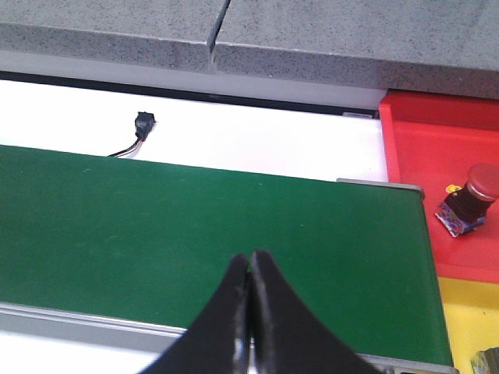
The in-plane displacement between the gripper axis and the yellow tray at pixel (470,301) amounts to 196mm to the right and 155mm down.
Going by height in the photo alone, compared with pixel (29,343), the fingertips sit higher.
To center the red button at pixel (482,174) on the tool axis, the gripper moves 209mm to the right and 50mm down.
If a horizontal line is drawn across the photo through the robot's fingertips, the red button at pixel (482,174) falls above it.
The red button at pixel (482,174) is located 318mm from the end effector's fingertips.
